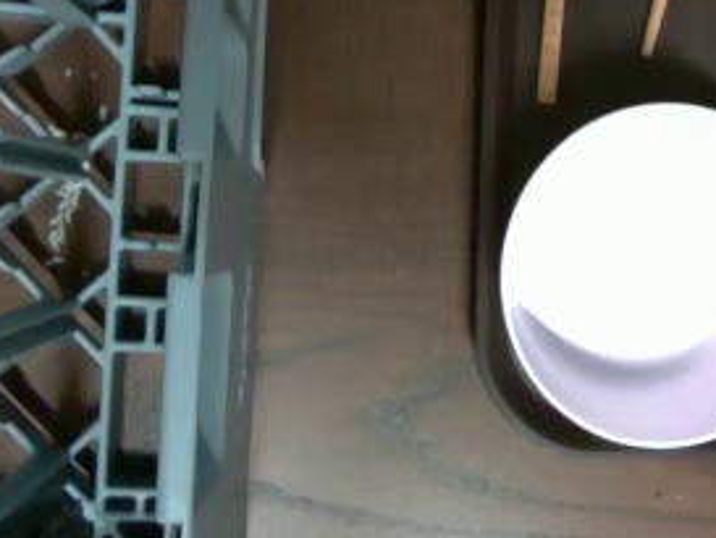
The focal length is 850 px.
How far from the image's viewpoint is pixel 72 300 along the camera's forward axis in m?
0.315

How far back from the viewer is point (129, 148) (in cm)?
30.8

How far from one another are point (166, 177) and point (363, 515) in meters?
0.147

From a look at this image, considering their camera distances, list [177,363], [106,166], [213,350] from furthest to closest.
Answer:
1. [106,166]
2. [213,350]
3. [177,363]

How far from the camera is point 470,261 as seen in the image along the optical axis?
1.082ft

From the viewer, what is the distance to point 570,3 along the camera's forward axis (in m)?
0.321

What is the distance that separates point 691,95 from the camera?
324 mm

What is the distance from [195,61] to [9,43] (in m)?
0.127

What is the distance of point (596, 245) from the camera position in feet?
1.054

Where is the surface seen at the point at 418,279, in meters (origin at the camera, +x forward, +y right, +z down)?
(0.330, 0.024, 0.004)

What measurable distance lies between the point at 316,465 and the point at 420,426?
0.139ft

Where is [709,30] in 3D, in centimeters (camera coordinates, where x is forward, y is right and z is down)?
(32.3, 14.1, -9.6)

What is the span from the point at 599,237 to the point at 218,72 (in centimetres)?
16.4

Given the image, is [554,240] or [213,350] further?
[554,240]

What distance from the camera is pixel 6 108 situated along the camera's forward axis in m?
0.315

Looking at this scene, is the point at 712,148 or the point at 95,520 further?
the point at 95,520

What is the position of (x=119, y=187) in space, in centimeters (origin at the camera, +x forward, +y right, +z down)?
(30.8, -8.1, -2.8)

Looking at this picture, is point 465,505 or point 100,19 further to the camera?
point 465,505

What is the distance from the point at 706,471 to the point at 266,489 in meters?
0.177

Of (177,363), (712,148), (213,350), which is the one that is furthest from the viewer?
(712,148)

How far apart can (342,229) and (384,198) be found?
0.020 m

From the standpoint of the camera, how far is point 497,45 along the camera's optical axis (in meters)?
0.320

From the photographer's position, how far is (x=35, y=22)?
1.033ft
